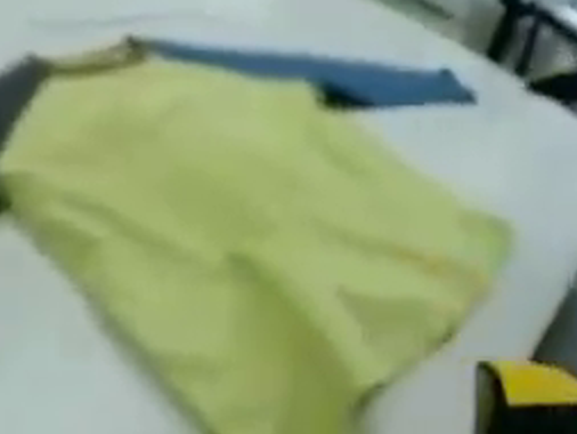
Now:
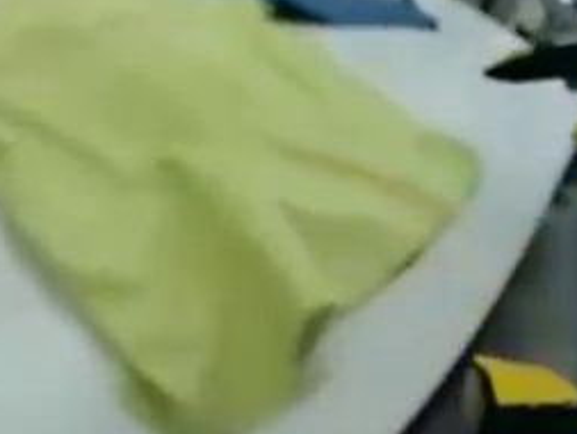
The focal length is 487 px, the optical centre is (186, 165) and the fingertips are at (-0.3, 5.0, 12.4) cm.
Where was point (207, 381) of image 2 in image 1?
out of view
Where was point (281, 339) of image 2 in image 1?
[337, 404]
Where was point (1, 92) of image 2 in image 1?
[84, 186]
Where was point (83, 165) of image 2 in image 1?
[163, 258]
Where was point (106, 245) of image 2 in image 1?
[190, 332]
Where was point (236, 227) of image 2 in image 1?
[300, 313]
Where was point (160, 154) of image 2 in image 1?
[232, 249]
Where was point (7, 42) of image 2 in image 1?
[77, 131]
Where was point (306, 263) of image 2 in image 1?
[361, 344]
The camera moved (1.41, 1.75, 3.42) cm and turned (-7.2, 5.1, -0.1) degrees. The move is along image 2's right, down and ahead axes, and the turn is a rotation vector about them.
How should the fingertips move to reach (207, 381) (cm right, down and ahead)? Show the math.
In image 1: out of view, so can't triangulate
Depth ≈ 17.5 cm
Right of the camera ≈ 0.8 cm
Down from the camera ≈ 8.3 cm
Offset = (right, down, depth) − fingertips = (0.8, 8.3, 17.5) − (-0.3, 5.0, 12.4) = (1.1, 3.3, 5.1) cm
Between the fingers? no
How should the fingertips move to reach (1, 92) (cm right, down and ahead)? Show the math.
In image 1: (84, 186)
Lens distortion: too large to triangulate
Depth ≈ 25.4 cm
Right of the camera ≈ -10.3 cm
Down from the camera ≈ -4.0 cm
Offset = (right, down, depth) − fingertips = (-10.3, -4.0, 25.4) − (-0.3, 5.0, 12.4) = (-10.0, -9.0, 13.0) cm
Between the fingers? no
